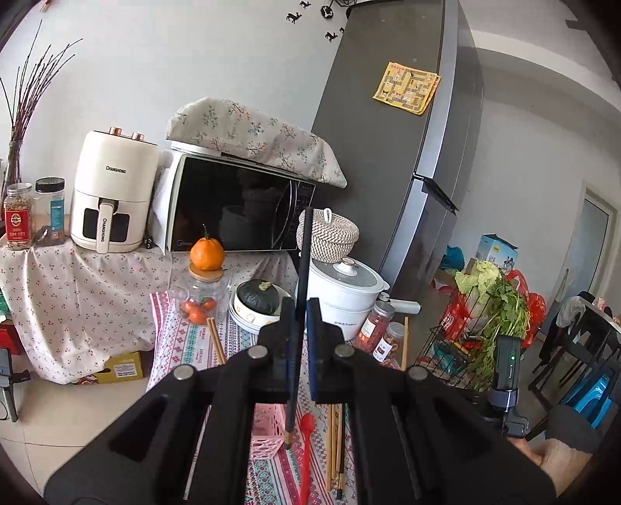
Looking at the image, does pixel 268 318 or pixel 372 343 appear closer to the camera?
pixel 268 318

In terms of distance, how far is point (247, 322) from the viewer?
0.516 m

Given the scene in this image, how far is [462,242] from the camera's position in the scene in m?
2.414

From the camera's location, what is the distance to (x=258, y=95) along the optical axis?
2.663ft

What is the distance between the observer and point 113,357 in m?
0.432

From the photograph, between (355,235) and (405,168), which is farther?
(405,168)

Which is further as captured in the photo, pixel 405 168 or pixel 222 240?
pixel 405 168

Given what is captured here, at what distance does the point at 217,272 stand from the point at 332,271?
27.9cm

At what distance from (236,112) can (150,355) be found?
75.7 centimetres

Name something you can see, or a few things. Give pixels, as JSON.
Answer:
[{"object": "dark chopstick", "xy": [305, 253]}]

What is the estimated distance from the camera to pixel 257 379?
0.071m

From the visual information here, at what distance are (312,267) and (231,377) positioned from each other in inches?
20.37

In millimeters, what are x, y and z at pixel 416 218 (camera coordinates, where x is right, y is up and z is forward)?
(380, 83, 709)

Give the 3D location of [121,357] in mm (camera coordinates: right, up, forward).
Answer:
(-502, -319, 477)

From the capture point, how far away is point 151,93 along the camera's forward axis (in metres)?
0.557

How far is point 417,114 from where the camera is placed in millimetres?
672

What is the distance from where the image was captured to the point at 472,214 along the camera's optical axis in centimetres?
233.6

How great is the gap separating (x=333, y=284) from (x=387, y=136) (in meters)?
0.584
